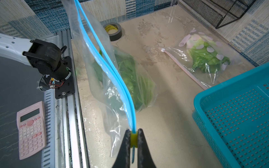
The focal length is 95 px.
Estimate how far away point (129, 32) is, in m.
0.53
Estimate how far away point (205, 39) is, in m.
0.39
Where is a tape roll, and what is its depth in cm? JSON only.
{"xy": [114, 31], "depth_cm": 53.7}
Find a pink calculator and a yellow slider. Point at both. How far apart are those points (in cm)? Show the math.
Pink calculator: pixel (31, 130), depth ≈ 31.1 cm
Yellow slider: pixel (134, 138), depth ≈ 9.0 cm
Difference in the image plane ≈ 35.1 cm
Depth difference = 31.1 − 9.0 = 22.1 cm
Straight-line distance = √(difference in the image plane² + depth difference²) = √(35.1² + 22.1²) = 41.5 cm
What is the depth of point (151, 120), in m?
0.33
